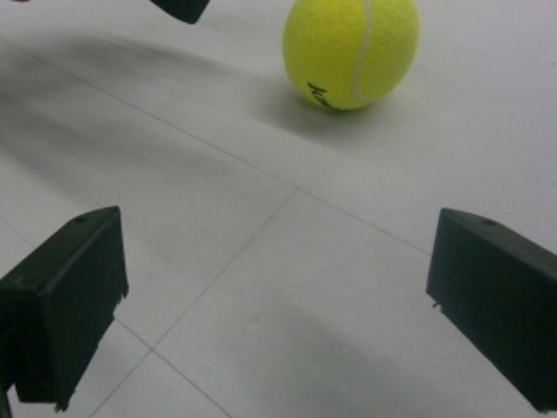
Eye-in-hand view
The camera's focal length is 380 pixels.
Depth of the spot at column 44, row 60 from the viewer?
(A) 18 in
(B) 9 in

B

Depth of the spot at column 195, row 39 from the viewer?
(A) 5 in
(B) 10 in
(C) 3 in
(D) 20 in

B

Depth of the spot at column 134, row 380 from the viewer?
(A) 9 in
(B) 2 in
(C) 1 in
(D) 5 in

D

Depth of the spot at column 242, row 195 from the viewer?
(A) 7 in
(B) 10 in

A

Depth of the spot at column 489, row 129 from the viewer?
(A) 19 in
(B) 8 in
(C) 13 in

B

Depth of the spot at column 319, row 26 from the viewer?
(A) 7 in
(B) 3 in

A

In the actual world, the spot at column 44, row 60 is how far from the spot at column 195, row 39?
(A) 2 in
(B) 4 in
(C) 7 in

B

